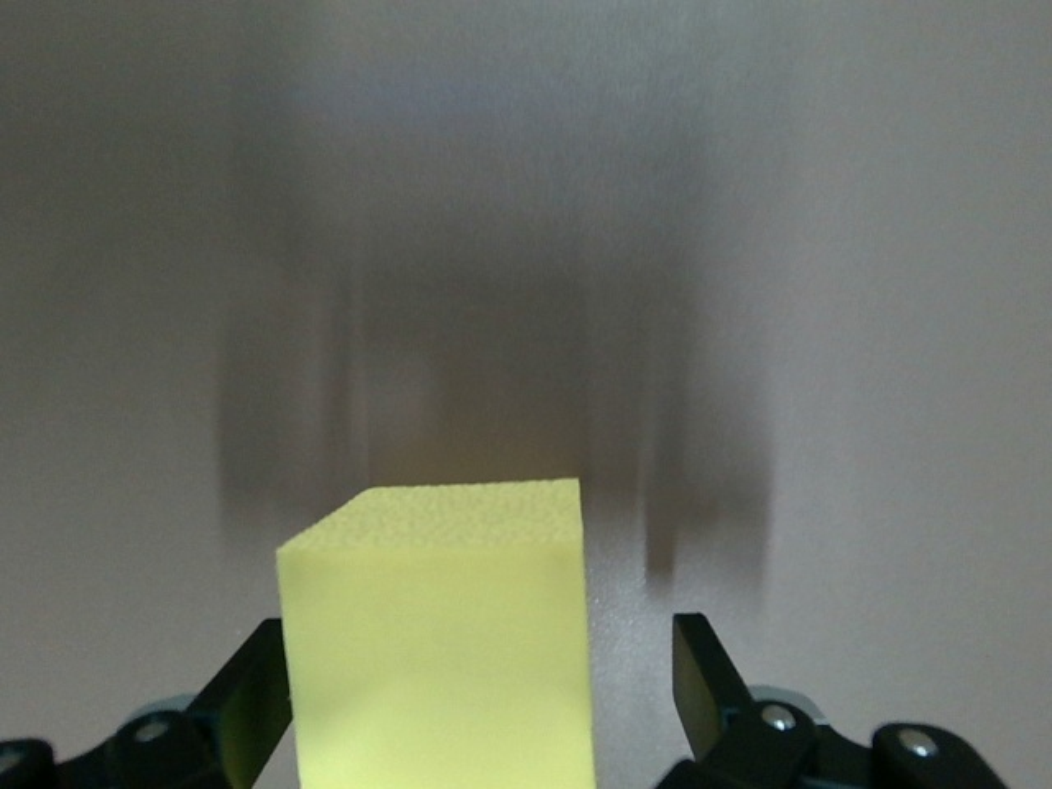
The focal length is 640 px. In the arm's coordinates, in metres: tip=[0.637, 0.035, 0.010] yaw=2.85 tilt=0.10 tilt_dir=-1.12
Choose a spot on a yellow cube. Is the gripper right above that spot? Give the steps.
Yellow cube: pixel (438, 635)
Spot straight below the gripper: (487, 628)
Offset right in the picture: about -0.002 m
Offset up in the picture: about 0.018 m
Picture right, in the arm's axes = (cos(yaw), sin(yaw)) = (cos(2.85), sin(2.85)) = (-0.958, 0.287)
Picture up, in the arm's axes = (-sin(yaw), cos(yaw)) = (-0.287, -0.958)
Move = offset right * picture right + offset up * picture up = -0.002 * (-0.958, 0.287) + 0.018 * (-0.287, -0.958) = (-0.003, -0.018) m
Target = tip + move = (0.637, 0.035) + (-0.003, -0.018) = (0.634, 0.017) m
Length of the move = sqrt((-0.003)^2 + (-0.018)^2) = 0.018 m
Lined up (within 0.02 m)? 0.018 < 0.02, so yes
